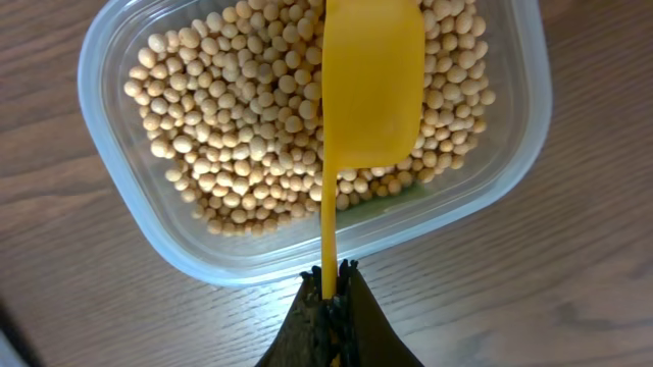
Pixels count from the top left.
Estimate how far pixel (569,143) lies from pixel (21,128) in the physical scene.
Approx. 12.5 in
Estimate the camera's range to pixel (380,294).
Approx. 8.5 in
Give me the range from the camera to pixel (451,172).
Approx. 5.6 in
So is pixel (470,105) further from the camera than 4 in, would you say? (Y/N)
Y
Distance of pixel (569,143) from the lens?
Approx. 7.8 in
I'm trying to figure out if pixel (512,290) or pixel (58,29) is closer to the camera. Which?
Pixel (58,29)
